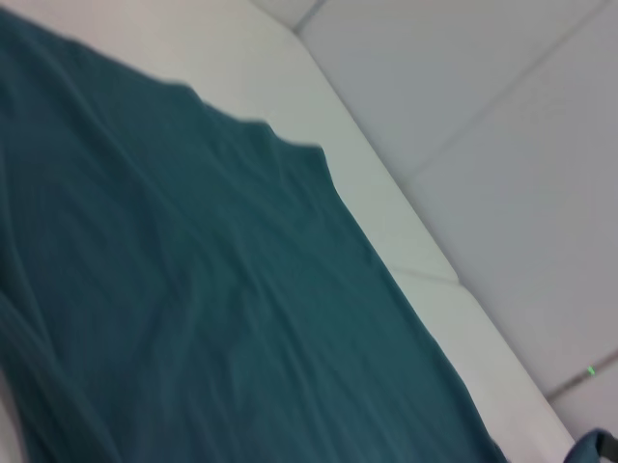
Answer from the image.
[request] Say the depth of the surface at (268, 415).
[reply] Around 0.361 metres.
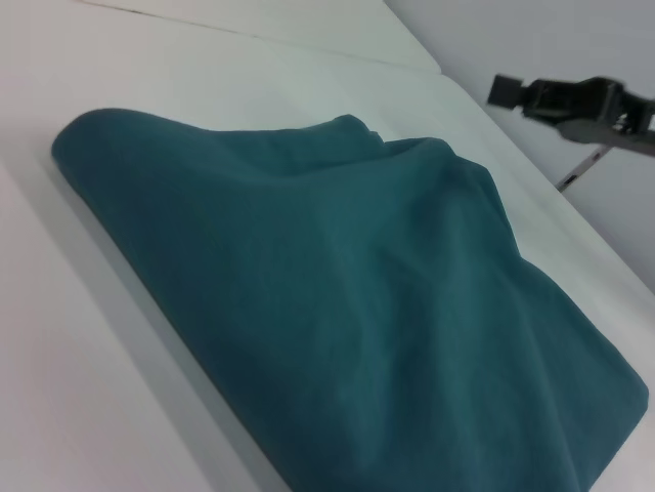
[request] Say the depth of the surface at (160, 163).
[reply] Around 0.240 metres.
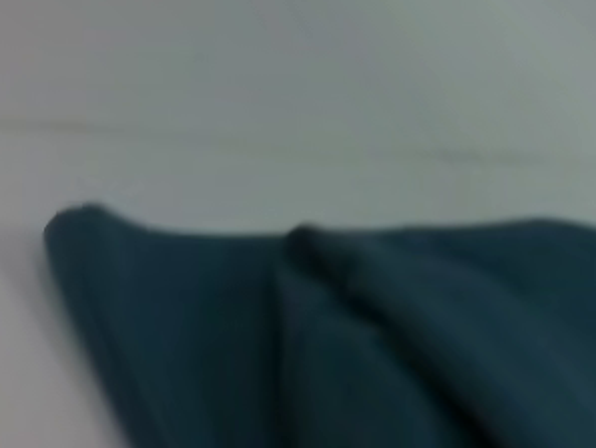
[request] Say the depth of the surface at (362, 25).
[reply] Around 0.512 metres.
